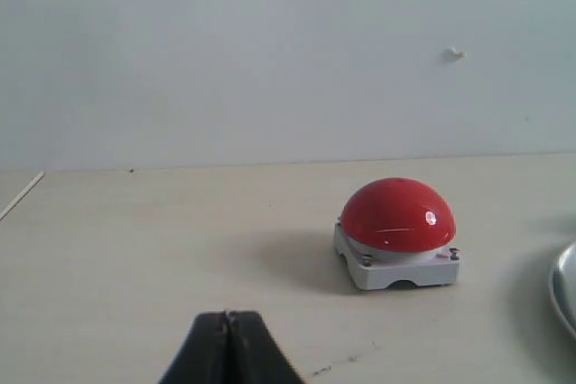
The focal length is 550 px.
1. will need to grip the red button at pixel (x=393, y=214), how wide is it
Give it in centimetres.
8.8
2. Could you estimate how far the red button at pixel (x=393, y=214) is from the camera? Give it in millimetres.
444
